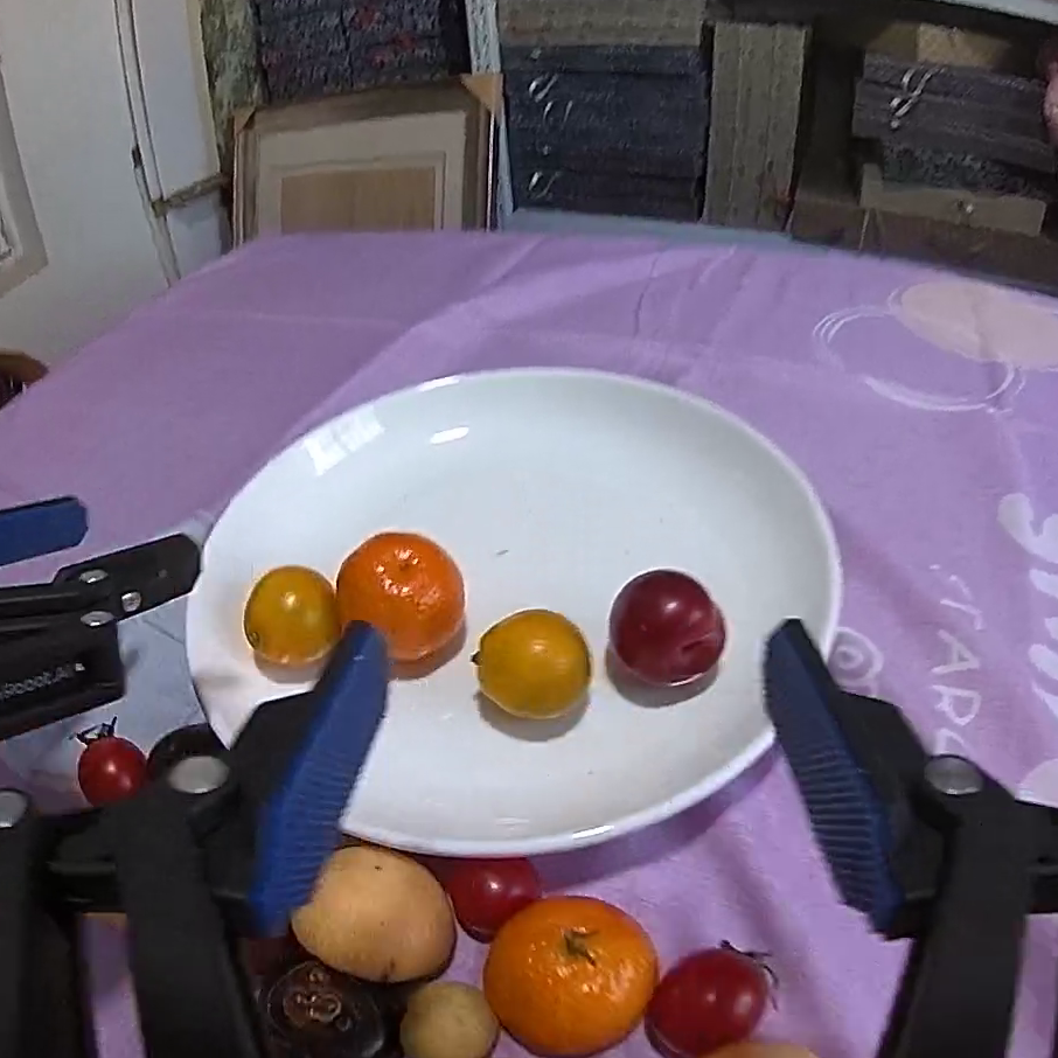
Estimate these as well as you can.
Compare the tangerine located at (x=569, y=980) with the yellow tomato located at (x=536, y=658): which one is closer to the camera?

the tangerine

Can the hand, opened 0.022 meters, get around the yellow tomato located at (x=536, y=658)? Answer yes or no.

no

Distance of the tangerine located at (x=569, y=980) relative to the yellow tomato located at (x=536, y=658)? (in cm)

10.6 centimeters

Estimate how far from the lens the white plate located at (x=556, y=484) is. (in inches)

13.7 inches

